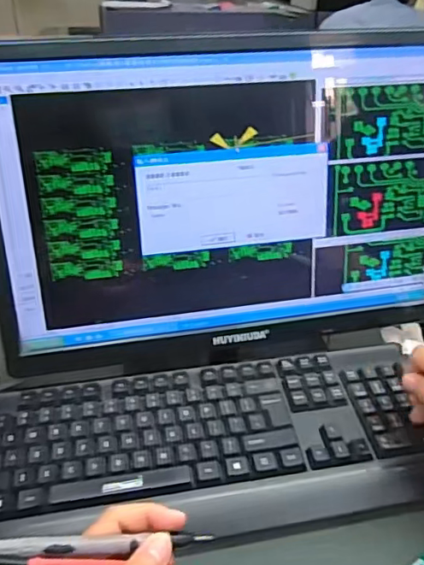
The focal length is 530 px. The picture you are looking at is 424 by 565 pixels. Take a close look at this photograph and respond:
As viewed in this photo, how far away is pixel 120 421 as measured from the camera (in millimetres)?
502

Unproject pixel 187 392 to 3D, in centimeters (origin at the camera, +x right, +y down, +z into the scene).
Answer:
(-2.3, 10.3, 52.8)

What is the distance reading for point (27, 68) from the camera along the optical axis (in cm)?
40.7

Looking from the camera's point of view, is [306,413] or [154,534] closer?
[154,534]

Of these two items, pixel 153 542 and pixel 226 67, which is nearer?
pixel 153 542

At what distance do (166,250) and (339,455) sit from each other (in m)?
0.236

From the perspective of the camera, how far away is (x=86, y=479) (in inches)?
18.16

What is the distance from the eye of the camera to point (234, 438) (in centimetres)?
49.2

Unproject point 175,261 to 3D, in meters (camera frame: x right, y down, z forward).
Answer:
(-0.034, -0.022, 0.499)

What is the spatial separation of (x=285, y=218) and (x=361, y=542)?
27.5 centimetres

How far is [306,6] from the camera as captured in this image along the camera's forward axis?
2.390 m

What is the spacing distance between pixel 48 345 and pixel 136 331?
8.2 centimetres

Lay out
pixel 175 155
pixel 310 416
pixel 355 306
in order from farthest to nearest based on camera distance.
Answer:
pixel 355 306 > pixel 310 416 > pixel 175 155

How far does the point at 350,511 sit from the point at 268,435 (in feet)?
0.289

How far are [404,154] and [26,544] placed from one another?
0.432 m

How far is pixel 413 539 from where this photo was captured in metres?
0.443

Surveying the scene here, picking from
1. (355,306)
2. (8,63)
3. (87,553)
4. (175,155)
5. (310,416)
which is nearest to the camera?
(87,553)

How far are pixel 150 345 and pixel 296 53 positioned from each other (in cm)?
36.0

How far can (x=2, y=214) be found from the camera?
45.6 cm

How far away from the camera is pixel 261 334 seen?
548 mm

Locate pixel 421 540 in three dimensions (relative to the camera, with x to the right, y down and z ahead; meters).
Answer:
(0.166, 0.200, 0.443)

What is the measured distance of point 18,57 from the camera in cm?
40.1

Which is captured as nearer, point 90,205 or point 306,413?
point 90,205
